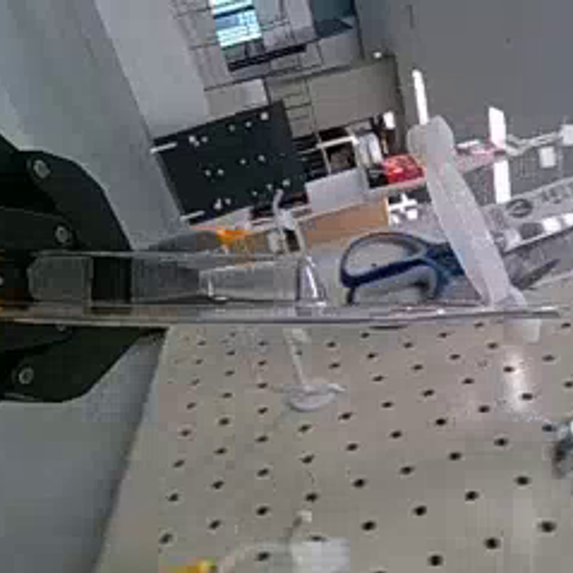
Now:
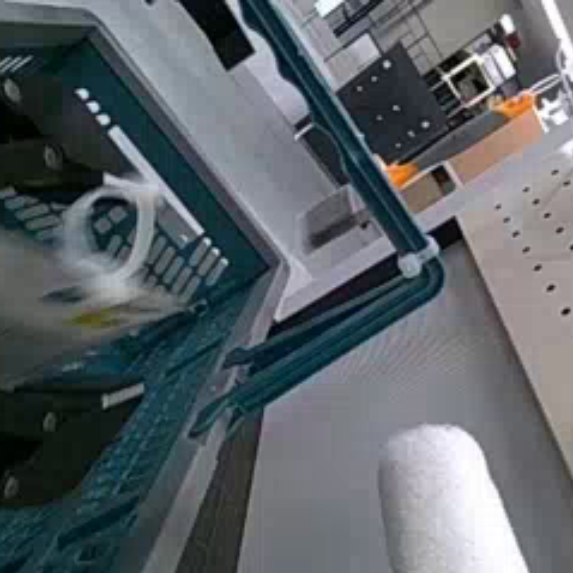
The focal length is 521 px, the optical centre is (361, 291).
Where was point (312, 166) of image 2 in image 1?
[161, 187]
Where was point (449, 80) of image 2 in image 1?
[324, 149]
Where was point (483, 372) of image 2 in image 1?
[112, 469]
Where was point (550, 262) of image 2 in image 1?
[205, 382]
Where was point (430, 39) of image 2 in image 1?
[311, 109]
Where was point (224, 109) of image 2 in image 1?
[78, 98]
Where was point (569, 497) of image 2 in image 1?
out of view
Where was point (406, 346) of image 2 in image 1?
[71, 422]
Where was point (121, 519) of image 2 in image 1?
out of view
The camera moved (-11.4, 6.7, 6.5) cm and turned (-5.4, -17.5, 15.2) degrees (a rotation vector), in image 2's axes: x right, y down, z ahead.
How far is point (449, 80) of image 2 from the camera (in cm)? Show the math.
Match in image 1: (324, 149)
Lens distortion: small
With the camera's turn undone = (324, 149) rotated by (5.4, 17.5, -15.2) degrees = (440, 86)
Shift in x = 440 − 449 = -9 px, too small to triangulate
Depth by eye ≈ 584.0 cm
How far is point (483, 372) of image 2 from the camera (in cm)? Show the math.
Match in image 1: (112, 469)
Lens distortion: small
With the camera's turn undone = (112, 469) rotated by (5.4, 17.5, -15.2) degrees = (332, 437)
Shift in x = 332 − 483 = -151 px
Pixels from centre = 332 − 361 = -29 px
Depth = (focal length × move right − pixels from centre × move ahead) ÷ shift = (521 × (-11.4) − (-29) × 6.5) ÷ (-151) = (-5939.4 − (-188.5)) ÷ (-151) = -5750.9 ÷ (-151) = 38.1 cm
